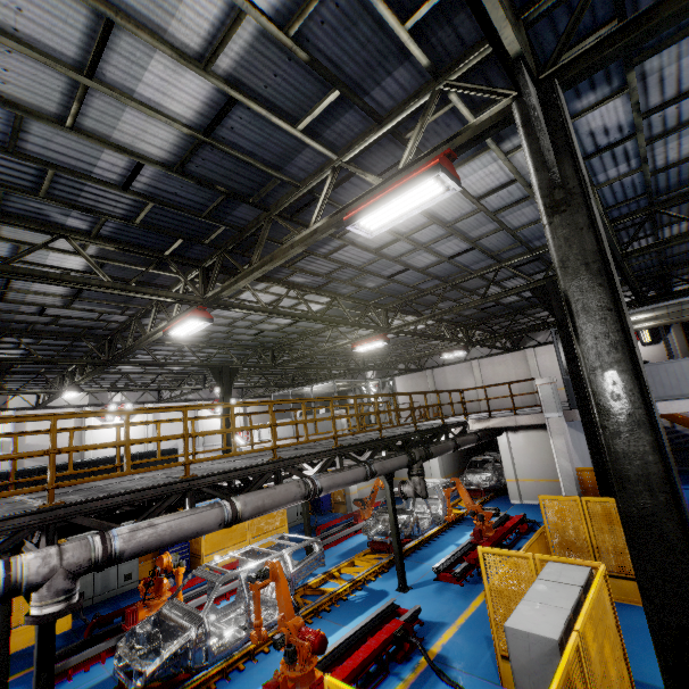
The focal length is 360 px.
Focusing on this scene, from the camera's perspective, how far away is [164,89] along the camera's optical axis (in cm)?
454

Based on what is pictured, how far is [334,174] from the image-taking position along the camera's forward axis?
609 centimetres

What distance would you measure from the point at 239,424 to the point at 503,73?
109ft

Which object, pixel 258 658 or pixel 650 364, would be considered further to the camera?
pixel 650 364

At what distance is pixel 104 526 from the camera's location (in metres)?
5.65

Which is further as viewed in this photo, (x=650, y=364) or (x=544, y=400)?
(x=544, y=400)

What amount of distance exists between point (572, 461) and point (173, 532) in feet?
41.7

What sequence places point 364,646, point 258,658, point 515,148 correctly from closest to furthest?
point 515,148 → point 364,646 → point 258,658

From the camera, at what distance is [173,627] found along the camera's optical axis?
7734 mm

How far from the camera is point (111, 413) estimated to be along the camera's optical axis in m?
6.09

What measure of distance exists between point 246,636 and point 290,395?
16.1m

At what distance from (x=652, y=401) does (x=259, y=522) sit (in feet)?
51.7

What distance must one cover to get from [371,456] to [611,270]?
8.38m

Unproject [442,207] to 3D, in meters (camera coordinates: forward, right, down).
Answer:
(8.08, 2.19, -3.06)

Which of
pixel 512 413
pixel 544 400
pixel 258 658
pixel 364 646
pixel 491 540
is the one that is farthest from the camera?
pixel 512 413

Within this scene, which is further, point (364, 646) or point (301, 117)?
point (364, 646)

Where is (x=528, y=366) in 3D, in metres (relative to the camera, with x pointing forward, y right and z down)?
(25.03, 12.61, 1.51)

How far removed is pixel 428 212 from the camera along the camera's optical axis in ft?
26.9

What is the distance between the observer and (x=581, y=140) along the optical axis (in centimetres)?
648

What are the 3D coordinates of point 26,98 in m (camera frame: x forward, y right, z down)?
(4.43, -3.89, -3.02)

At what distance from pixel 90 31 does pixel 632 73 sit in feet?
22.6

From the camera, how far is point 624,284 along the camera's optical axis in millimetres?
16332

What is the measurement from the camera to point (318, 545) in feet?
32.5
